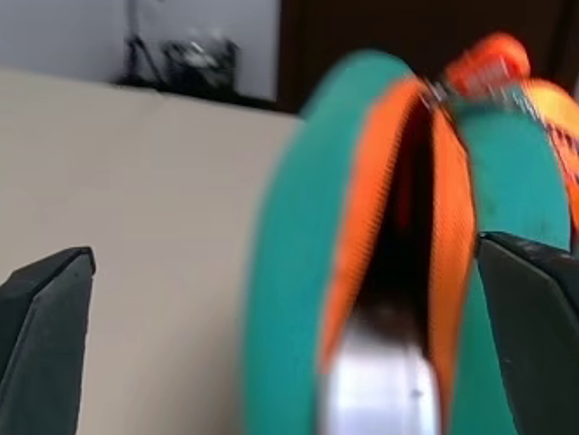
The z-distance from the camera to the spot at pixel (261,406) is 18.7 centimetres.
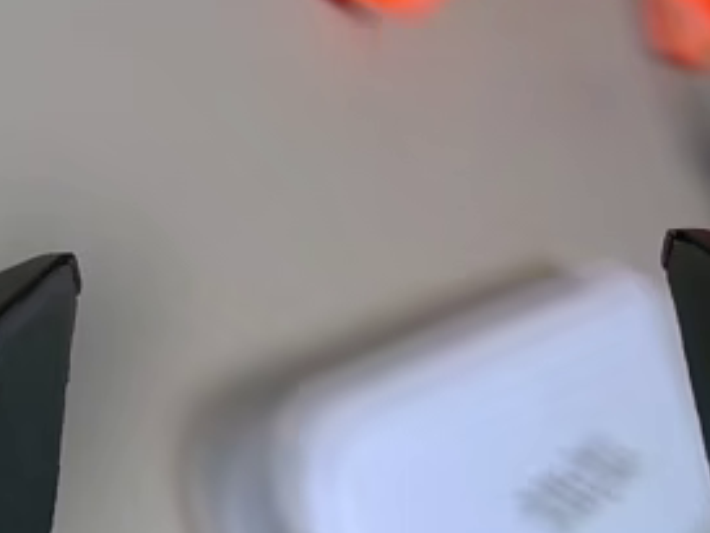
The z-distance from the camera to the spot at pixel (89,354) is 18.3 centimetres.
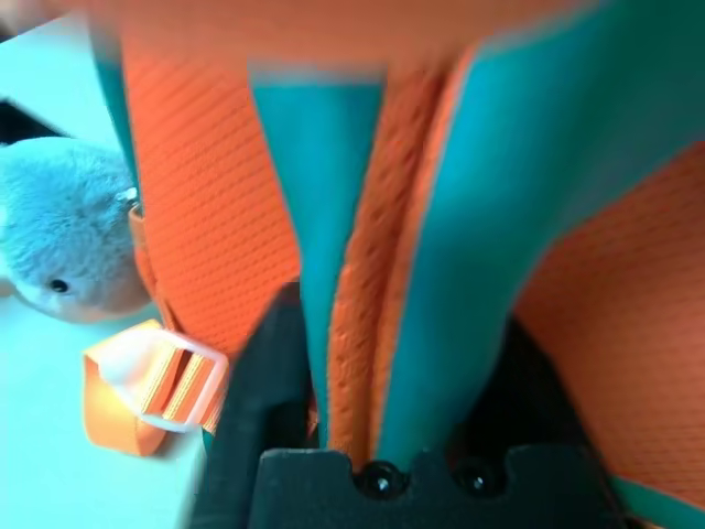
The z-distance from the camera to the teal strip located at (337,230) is 6.6 centimetres.
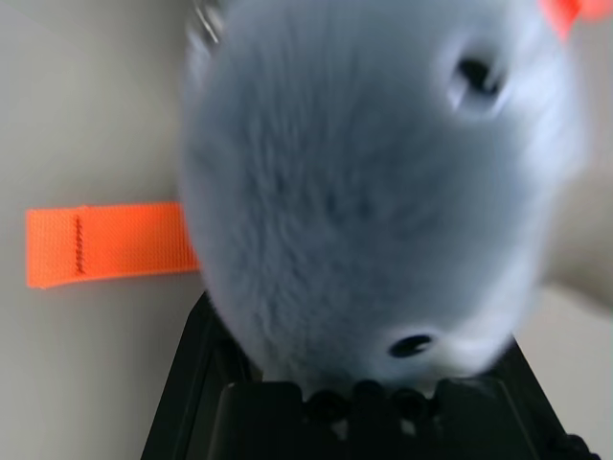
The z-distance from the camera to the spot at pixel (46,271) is 12.7 centimetres.
